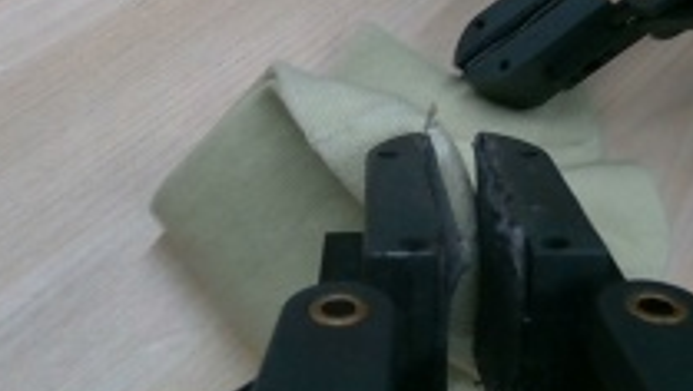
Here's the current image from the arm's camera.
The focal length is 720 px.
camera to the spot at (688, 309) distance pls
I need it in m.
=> 0.063
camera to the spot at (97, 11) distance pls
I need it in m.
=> 0.189
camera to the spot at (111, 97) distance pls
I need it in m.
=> 0.178
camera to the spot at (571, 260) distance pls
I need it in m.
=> 0.069
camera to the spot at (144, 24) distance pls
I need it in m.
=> 0.190
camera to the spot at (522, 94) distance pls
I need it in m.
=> 0.177
